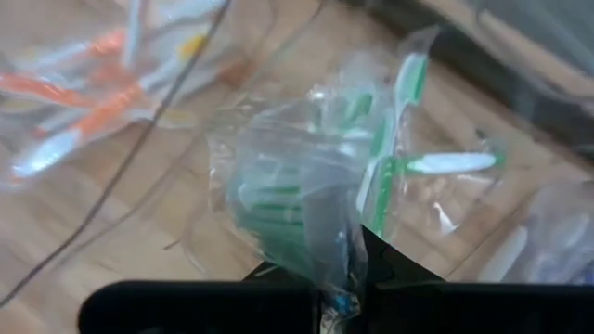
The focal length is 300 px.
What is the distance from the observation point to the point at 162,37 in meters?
0.227

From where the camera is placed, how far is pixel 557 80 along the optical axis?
0.195 meters

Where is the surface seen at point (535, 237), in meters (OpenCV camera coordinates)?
(0.160, 0.046, 0.200)

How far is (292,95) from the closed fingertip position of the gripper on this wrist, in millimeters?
138

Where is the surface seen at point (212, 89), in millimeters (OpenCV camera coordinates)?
(-66, -61, 232)

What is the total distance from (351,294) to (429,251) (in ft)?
0.569

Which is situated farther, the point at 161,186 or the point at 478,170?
the point at 161,186

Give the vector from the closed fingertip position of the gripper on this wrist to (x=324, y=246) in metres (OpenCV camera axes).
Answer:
(-0.003, 0.002, -0.029)

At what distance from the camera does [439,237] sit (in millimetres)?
220

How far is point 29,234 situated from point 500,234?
38.0 cm

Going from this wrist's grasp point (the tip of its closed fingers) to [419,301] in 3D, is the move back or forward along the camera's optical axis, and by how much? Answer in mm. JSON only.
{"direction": "back", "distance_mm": 69}

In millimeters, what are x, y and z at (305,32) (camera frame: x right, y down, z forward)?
(6, -101, 223)

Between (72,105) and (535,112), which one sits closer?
(535,112)

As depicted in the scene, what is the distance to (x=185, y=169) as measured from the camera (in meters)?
0.239

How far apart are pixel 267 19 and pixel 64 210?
23.1 cm

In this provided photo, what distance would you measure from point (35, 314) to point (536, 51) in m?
0.440

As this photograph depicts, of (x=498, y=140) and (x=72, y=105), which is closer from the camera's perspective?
(x=498, y=140)

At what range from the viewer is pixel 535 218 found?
0.677ft

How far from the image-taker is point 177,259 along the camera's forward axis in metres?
0.244

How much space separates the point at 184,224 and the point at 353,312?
20.0 centimetres

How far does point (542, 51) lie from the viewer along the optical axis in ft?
0.635

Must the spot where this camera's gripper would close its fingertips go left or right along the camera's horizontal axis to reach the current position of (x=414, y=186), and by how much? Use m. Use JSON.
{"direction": "right", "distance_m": 0.075}

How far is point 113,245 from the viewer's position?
0.250m

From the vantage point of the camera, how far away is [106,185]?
247mm
